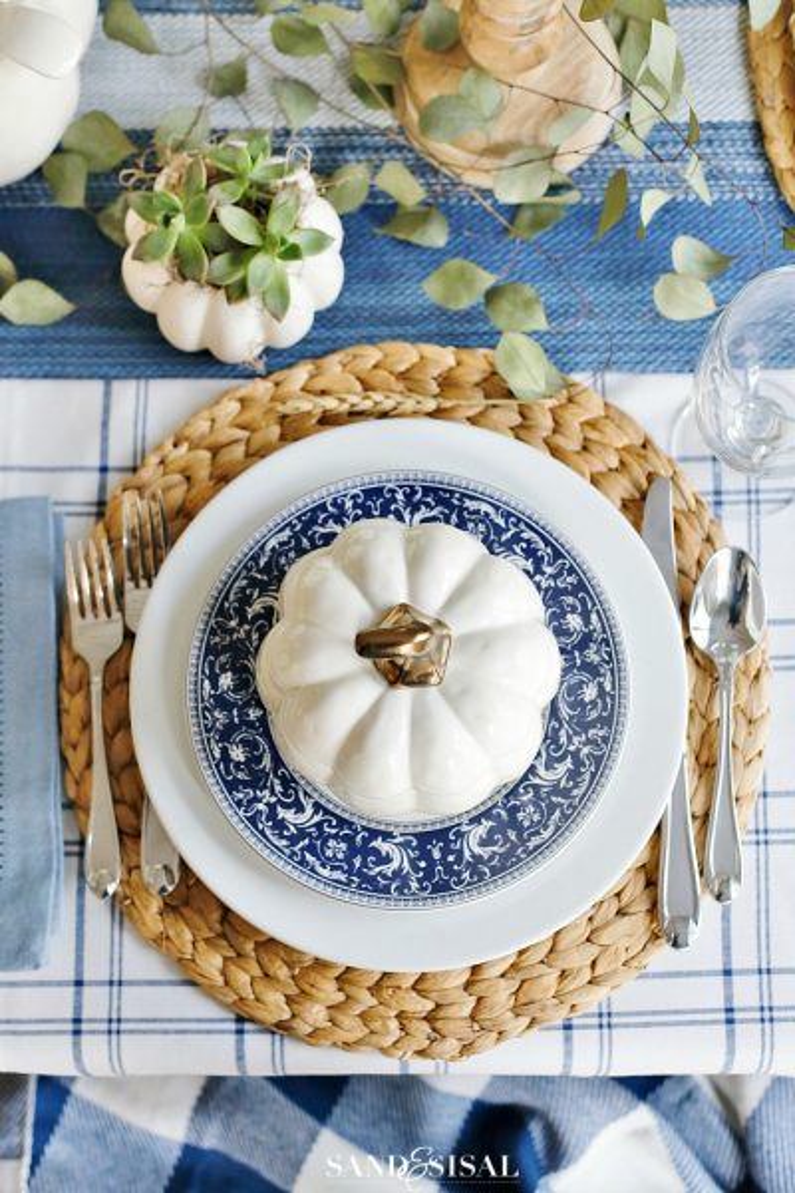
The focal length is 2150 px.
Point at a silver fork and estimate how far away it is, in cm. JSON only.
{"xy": [138, 589], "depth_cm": 112.0}
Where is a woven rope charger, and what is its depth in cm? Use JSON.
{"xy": [378, 993], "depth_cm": 109.0}
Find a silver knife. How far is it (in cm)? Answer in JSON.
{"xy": [678, 804], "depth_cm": 109.2}
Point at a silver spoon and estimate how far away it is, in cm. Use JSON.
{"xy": [726, 647], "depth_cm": 111.2}
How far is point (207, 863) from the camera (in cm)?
106.9
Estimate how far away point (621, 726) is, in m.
1.063
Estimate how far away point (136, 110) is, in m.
1.204
